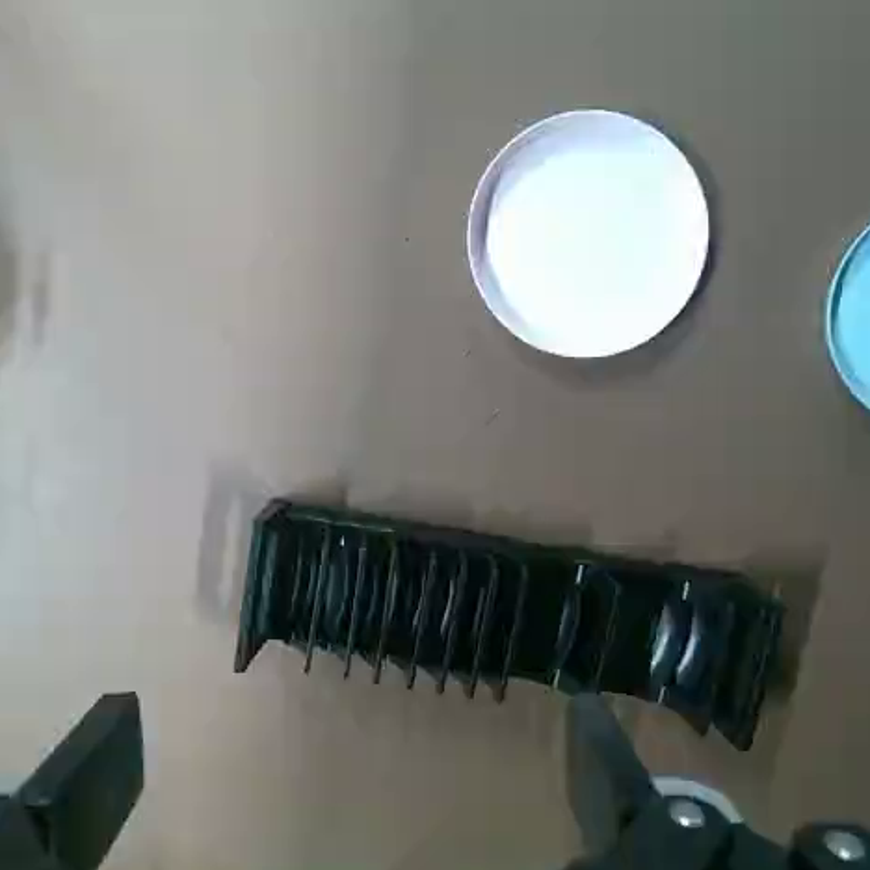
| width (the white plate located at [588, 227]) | 7.4 in |
